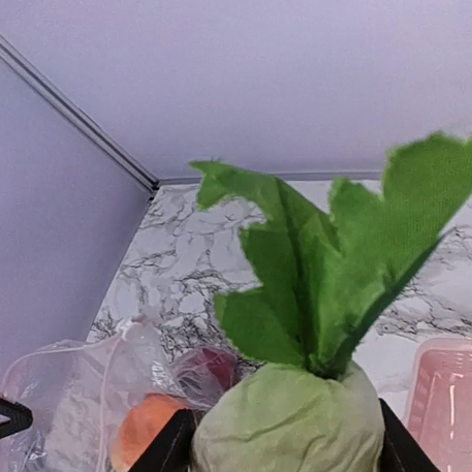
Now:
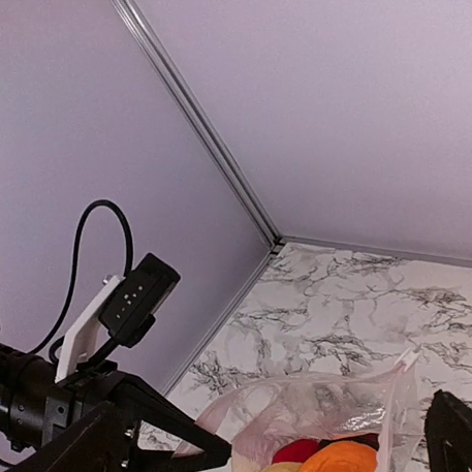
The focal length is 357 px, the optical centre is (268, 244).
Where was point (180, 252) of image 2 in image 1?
[58, 221]
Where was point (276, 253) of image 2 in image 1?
[152, 199]
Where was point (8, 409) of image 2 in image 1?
moved
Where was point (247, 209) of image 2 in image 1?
[117, 163]
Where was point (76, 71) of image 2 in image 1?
out of view
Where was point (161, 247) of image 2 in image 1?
[39, 221]
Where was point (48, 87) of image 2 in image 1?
out of view
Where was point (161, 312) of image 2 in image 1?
[55, 281]
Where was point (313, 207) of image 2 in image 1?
[169, 147]
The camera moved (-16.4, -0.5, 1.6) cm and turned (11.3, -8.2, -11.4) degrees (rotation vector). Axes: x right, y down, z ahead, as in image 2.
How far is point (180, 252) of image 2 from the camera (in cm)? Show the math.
In image 1: (58, 221)
Lens distortion: too large to triangulate
Depth by eye ≈ 72.5 cm
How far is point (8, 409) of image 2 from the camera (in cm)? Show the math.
In image 1: it moved, so can't triangulate
Depth by eye ≈ 15.4 cm
